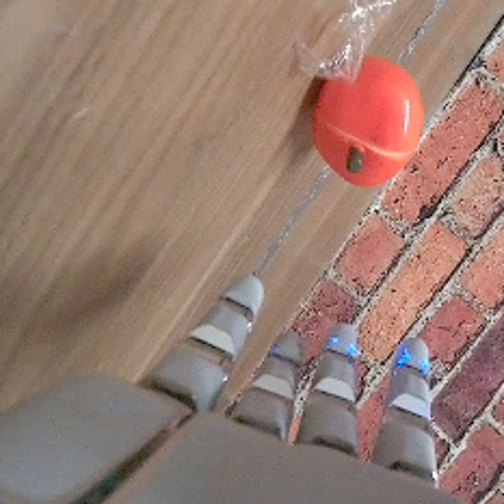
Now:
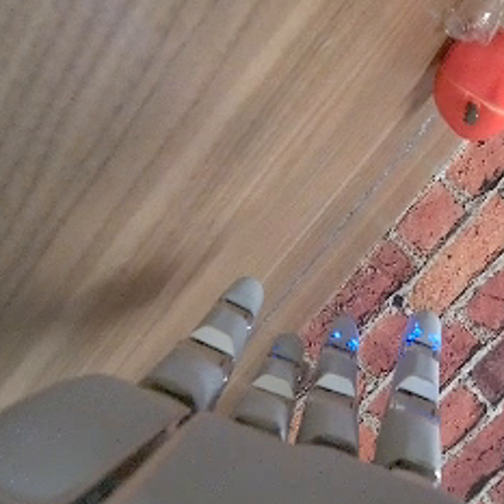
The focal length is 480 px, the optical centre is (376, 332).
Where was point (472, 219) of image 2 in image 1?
[413, 249]
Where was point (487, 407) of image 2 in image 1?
[450, 444]
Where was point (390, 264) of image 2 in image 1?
[332, 305]
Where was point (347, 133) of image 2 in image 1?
[194, 201]
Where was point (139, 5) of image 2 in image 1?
out of view
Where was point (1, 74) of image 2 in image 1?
out of view
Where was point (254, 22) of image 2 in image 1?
out of view
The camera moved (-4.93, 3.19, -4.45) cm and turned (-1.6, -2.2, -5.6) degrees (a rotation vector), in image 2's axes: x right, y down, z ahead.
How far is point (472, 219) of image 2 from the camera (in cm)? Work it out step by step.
Same point in image 1: (413, 249)
Lens distortion: small, but non-square pixels can throw off triangulation
Depth ≈ 64.8 cm
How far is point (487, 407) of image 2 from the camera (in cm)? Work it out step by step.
Same point in image 1: (450, 444)
Lens distortion: small, but non-square pixels can throw off triangulation
Depth ≈ 67.9 cm
